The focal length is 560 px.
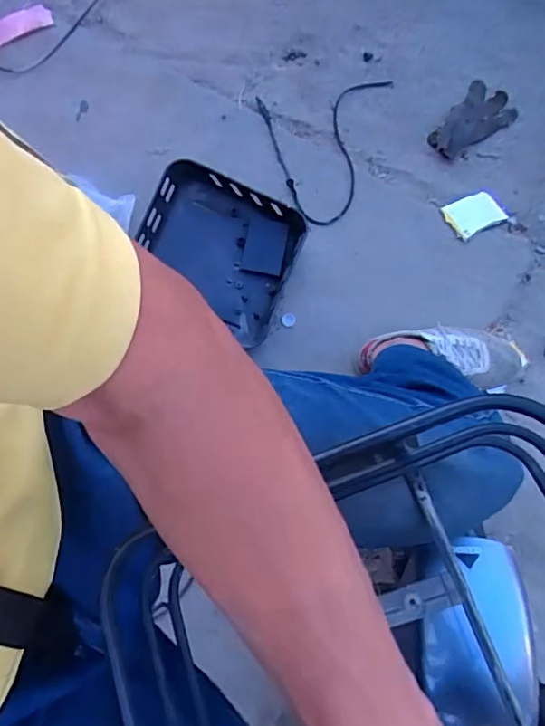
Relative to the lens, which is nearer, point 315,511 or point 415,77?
point 315,511

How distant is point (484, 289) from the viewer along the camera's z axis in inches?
38.15

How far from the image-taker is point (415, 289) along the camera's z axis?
962mm

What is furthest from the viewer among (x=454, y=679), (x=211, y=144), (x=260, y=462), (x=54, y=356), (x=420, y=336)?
(x=211, y=144)

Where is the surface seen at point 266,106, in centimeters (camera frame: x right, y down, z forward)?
(-1.1, -47.7, 104.4)

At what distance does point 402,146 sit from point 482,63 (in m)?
0.238

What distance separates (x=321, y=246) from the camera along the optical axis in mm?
990

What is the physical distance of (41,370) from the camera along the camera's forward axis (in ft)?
0.608

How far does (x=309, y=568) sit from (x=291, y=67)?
1.075m

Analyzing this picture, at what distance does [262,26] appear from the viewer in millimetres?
1080

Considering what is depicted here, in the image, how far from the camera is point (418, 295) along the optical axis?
0.959m

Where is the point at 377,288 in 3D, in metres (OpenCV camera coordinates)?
(0.179, -0.128, 0.963)

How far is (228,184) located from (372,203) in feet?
0.862

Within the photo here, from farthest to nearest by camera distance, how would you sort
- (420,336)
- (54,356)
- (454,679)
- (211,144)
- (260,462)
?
1. (211,144)
2. (420,336)
3. (454,679)
4. (260,462)
5. (54,356)

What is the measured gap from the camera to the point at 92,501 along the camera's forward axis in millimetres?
392

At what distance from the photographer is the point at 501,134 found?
3.407 ft

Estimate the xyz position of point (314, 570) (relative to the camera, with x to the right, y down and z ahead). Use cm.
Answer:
(1.8, 8.7, 23.5)

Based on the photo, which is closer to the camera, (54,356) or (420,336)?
(54,356)

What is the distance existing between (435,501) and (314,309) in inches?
22.09

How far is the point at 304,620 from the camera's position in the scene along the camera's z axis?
9.40 inches

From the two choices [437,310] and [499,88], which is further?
[499,88]

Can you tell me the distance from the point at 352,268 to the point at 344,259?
0.072 ft

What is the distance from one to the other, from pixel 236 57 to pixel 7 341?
108.0cm
